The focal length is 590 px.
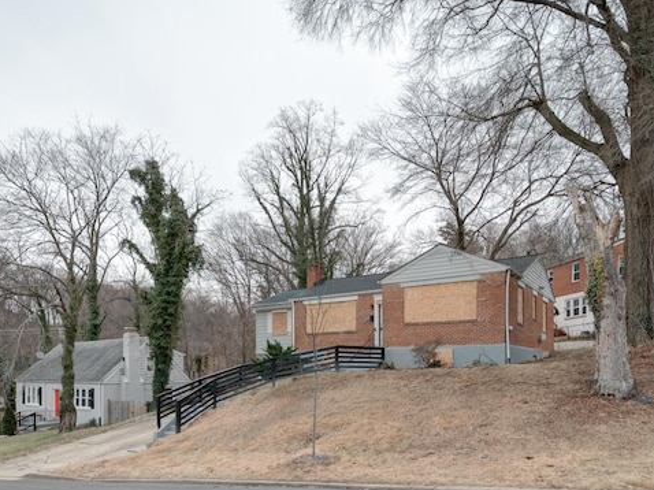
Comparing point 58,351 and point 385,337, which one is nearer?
point 385,337

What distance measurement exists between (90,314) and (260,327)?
10.7 m

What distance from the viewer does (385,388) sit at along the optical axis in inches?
652

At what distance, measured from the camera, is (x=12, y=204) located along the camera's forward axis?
2676cm

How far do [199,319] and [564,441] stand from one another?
161 feet

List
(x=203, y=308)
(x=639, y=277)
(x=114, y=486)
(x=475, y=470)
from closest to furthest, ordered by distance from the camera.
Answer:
(x=475, y=470), (x=114, y=486), (x=639, y=277), (x=203, y=308)

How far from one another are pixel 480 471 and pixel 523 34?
37.6 feet

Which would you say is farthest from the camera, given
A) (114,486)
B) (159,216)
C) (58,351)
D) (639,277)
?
(58,351)

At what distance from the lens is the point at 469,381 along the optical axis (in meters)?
15.5

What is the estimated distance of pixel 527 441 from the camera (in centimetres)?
1045

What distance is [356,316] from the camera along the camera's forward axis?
25126mm

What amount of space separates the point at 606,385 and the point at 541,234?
47.1 feet

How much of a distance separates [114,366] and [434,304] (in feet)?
72.2

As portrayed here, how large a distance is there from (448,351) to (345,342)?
5721mm

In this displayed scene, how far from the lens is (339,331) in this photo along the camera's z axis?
25518mm

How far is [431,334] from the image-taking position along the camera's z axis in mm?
21120

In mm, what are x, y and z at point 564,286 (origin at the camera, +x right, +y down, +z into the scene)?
(16989, 2993, 41067)

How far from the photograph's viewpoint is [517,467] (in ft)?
29.6

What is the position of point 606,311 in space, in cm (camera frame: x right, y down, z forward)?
(596, 142, 1216)

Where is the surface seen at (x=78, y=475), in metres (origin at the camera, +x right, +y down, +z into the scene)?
(-6.05, 5.64, 14.74)

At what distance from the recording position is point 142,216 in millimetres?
29522

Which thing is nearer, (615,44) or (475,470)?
(475,470)

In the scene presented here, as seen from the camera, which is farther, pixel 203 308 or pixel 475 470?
pixel 203 308
